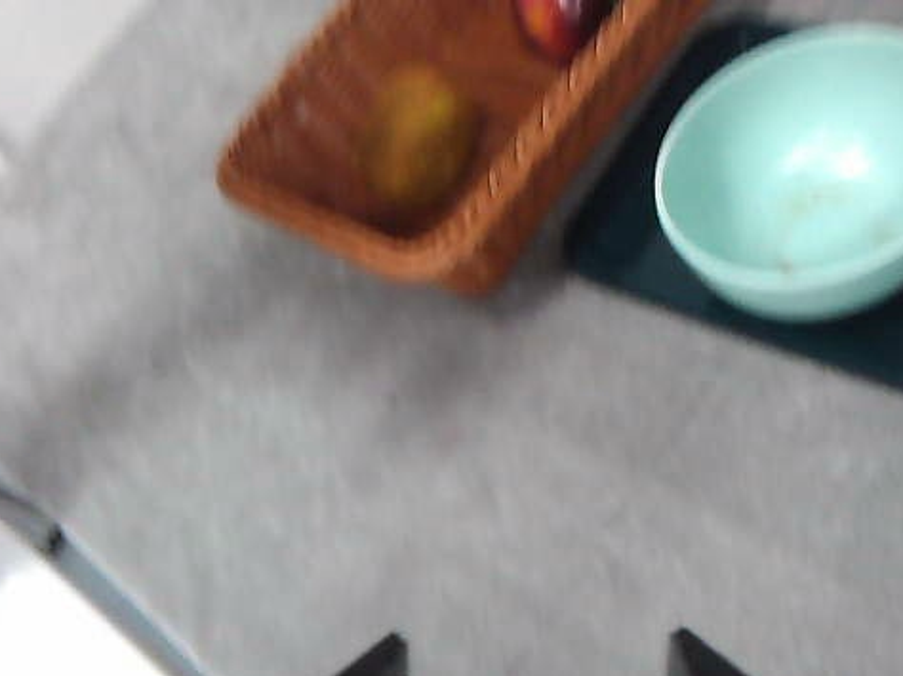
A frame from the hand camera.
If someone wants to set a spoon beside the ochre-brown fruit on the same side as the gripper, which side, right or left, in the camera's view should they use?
Right

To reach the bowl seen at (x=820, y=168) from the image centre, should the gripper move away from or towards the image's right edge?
Towards

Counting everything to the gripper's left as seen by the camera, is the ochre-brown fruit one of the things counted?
Yes

